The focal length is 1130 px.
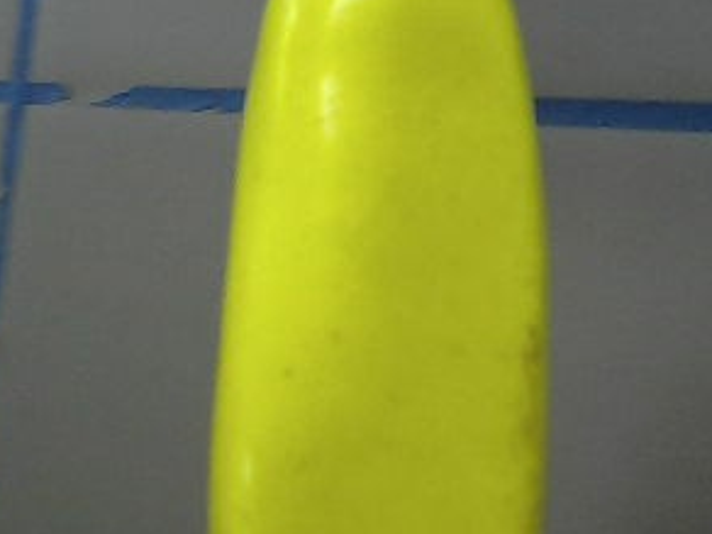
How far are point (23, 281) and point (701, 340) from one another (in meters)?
0.27

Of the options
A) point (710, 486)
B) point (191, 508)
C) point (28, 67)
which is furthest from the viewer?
point (28, 67)

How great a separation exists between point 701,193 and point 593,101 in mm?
47

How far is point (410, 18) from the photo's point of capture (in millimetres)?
134

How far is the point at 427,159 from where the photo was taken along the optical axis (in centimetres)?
13.1

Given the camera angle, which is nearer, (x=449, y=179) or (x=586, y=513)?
(x=449, y=179)

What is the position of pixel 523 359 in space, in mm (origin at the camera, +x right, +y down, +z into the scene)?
(19, 11, 135)

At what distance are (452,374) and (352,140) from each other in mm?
29

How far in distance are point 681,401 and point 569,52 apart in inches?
4.78

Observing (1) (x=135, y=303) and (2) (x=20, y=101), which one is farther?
(2) (x=20, y=101)

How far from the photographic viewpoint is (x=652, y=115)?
0.38 meters

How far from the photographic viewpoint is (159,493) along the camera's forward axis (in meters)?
0.44

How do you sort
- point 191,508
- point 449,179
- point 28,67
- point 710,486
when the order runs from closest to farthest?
point 449,179 < point 710,486 < point 191,508 < point 28,67

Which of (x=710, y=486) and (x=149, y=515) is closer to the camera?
(x=710, y=486)

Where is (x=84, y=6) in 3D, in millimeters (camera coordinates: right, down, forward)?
(-117, -112, 473)

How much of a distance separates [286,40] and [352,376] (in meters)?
0.04

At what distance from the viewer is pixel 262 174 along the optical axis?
0.14m

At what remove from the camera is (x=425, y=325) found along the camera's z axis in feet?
0.42

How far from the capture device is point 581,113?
390 mm

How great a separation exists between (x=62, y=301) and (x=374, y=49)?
357mm

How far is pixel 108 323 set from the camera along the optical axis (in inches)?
17.96

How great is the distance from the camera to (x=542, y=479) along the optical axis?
13.8 centimetres

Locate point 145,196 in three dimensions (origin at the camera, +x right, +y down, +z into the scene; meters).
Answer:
(-0.086, -0.029, 0.454)
